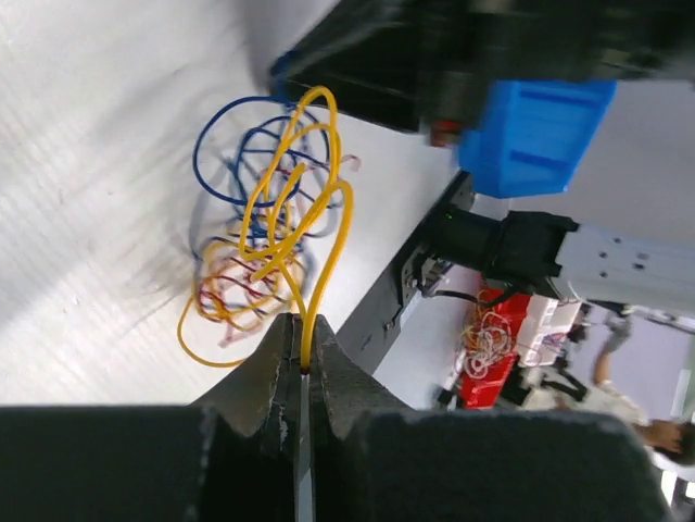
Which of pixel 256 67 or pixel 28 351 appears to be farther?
pixel 256 67

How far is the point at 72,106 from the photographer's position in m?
0.178

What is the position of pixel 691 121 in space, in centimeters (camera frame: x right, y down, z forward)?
(45.5, -18.5, 65.3)

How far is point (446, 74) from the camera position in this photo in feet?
0.635

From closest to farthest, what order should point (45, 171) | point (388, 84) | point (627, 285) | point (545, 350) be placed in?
point (45, 171) < point (388, 84) < point (627, 285) < point (545, 350)

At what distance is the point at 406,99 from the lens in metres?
0.225

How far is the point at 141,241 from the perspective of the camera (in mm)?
226

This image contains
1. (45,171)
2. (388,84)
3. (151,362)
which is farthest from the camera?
(151,362)

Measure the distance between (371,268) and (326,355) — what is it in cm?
35.6

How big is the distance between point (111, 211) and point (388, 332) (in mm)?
387

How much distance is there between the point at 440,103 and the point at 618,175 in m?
0.668

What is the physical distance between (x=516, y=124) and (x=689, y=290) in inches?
11.04

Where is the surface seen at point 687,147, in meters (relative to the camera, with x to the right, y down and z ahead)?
(0.469, -0.157, 0.679)

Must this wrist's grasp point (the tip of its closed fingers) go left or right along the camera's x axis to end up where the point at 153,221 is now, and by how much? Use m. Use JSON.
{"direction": "left", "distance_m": 0.084}

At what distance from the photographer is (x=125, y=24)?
18.6 cm

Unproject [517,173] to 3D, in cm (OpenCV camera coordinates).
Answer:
(19.1, -9.9, 54.4)

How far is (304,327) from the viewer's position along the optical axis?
0.407 feet

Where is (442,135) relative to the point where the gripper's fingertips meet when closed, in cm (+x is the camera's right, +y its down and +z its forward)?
(5.6, -7.6, 7.3)

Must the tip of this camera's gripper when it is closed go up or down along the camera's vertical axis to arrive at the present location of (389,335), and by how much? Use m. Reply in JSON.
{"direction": "down", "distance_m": 0.068}

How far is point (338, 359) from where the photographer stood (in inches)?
4.00

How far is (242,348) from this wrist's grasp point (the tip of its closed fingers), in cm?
18.8

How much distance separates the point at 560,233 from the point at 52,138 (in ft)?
1.512

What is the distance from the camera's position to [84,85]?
0.179 m

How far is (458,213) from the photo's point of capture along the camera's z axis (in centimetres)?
55.2

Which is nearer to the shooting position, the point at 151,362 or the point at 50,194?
the point at 50,194

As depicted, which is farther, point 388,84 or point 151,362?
point 151,362

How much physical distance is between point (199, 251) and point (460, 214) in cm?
36.3
